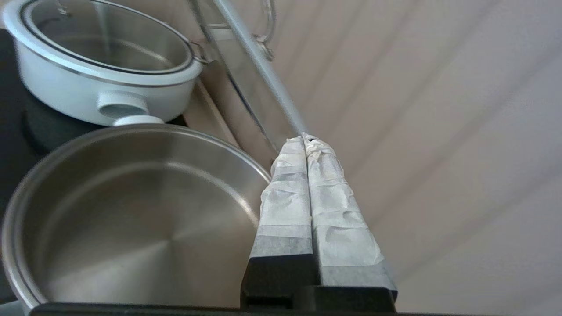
which is deeper the spot at pixel (522, 199) or the spot at pixel (68, 84)
=> the spot at pixel (68, 84)
What's the z-distance of the pot located at (131, 219) from the camera? Roughly is fine. Don't use digits.
=> forty-one centimetres
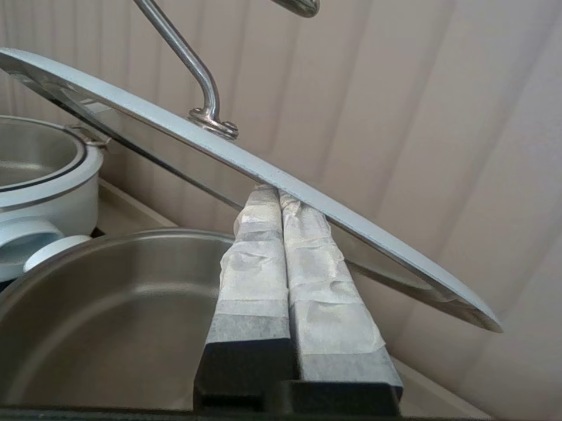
What's the z-distance of the spot at pixel (513, 224) from the camera? Roughly is fine. Don't use digits.
=> thirty-five centimetres
